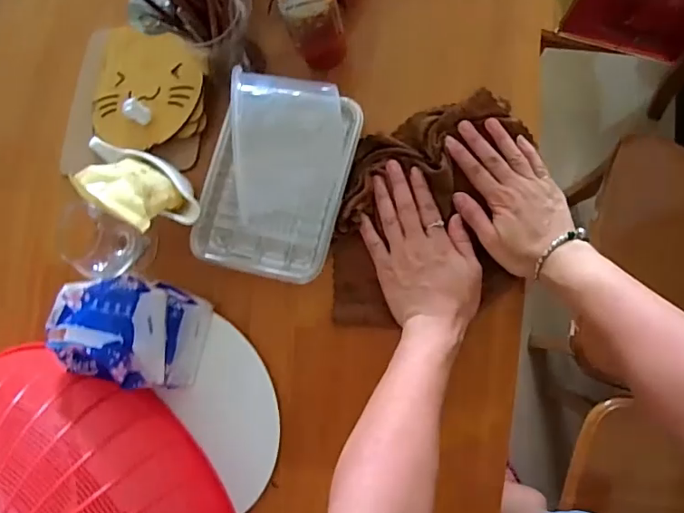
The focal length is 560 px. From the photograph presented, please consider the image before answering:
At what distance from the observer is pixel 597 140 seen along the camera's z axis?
1.548 meters

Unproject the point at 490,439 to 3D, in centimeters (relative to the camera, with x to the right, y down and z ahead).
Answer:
(14.9, 18.4, 52.5)

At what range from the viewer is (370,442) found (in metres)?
0.362

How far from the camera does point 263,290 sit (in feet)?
1.886

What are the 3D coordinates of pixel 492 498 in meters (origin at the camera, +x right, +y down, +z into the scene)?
(0.150, 0.247, 0.515)

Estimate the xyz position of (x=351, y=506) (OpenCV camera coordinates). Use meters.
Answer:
(0.003, 0.154, 0.322)

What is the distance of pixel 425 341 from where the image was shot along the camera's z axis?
46.5 centimetres

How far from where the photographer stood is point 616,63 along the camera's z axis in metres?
1.404

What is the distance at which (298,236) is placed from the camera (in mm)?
553

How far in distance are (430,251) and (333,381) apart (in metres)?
0.162

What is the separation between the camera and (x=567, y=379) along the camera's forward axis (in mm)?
1218

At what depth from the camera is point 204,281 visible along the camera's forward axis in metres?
0.585

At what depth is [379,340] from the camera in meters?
0.546
